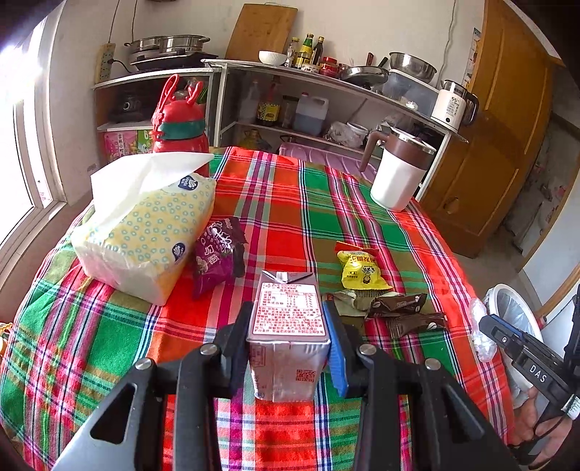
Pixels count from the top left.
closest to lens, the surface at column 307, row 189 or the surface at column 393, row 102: surface at column 307, row 189
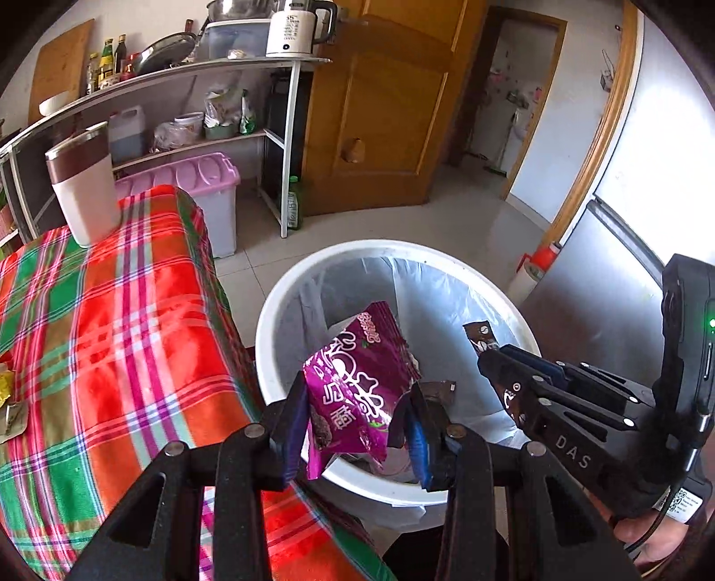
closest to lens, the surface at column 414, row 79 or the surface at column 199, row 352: surface at column 199, row 352
